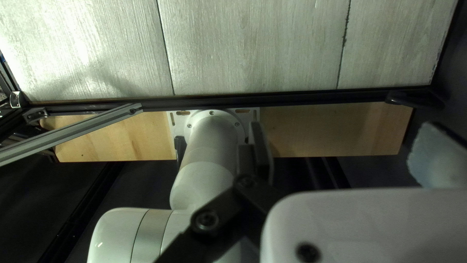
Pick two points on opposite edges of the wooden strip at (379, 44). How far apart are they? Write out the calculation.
True size: about 15.5 cm
Endpoints: (345, 44), (442, 44)
Size in the image = 442 - 345 = 97 px
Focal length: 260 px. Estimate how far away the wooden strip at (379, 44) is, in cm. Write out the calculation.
Distance = focal length * true size / size in the image = 260 * 15.5 / 97 = 41.5 cm
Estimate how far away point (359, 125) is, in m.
0.51
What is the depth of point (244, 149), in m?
0.13
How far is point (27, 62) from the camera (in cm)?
49.5
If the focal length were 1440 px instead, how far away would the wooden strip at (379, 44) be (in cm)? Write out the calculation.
Distance = focal length * true size / size in the image = 1440 * 15.5 / 97 = 230.1 cm
